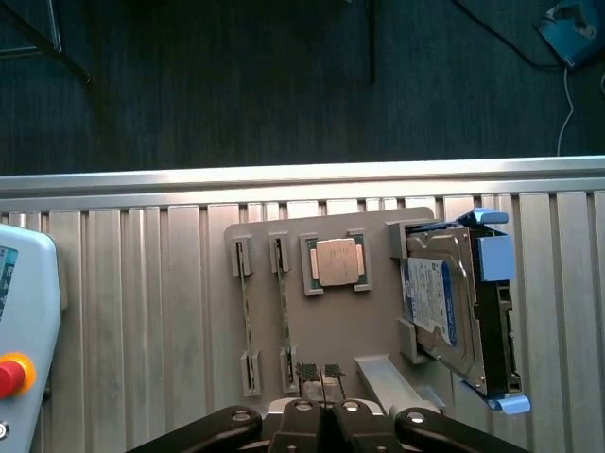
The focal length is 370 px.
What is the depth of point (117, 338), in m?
0.367
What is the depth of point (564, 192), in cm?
38.5
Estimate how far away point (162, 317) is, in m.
0.370
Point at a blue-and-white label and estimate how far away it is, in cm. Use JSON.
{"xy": [425, 277], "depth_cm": 29.5}
